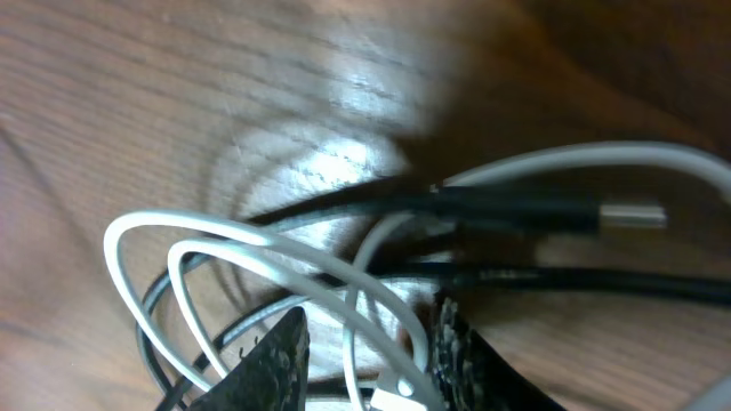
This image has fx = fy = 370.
Prompt: Find out if pixel (452, 330) is farther than 20 centimetres from the camera
Answer in JSON.
Response: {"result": false}

Prompt: Depth reading at pixel (86, 209)? (Unit: cm) Answer in JSON.
Response: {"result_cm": 11.7}

Prompt: In terms of distance to the camera, which is greater: pixel (362, 162) or pixel (242, 347)? Answer in JSON.
Response: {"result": "pixel (242, 347)"}

Prompt: Depth estimate for pixel (282, 194), please. (Unit: cm) Answer in JSON.
Response: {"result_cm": 8.9}

Prompt: Estimate the camera's range to pixel (276, 137). (Unit: cm) Answer in JSON.
Response: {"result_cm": 8.2}

Prompt: Camera-to-pixel (219, 214) range? (Unit: cm) Answer in JSON.
Response: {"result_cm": 9.9}

